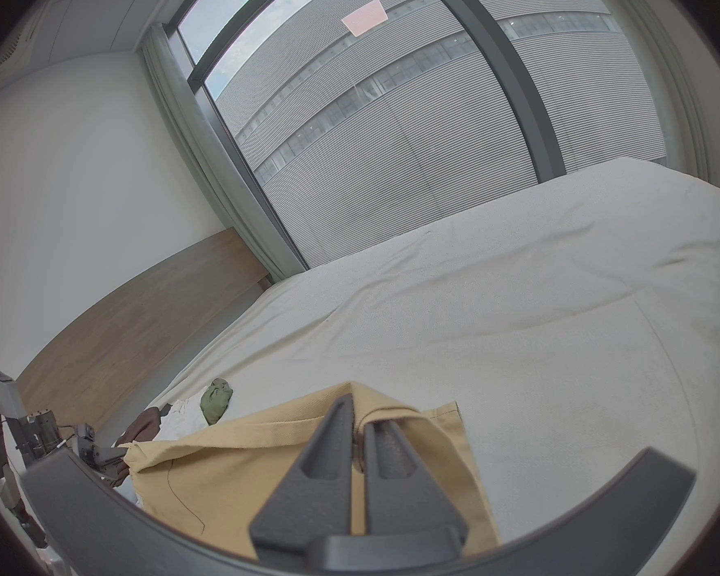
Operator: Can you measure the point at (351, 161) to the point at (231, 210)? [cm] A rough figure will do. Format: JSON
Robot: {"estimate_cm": 75}
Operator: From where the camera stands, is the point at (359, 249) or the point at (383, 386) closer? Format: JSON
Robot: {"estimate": "point at (383, 386)"}
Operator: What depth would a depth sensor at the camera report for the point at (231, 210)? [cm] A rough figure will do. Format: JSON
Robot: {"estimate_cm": 108}
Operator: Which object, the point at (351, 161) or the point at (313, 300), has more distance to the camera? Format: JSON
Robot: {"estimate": "point at (351, 161)"}
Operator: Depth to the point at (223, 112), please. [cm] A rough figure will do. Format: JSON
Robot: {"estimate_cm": 95}
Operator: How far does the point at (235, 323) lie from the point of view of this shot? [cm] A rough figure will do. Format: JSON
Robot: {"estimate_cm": 95}
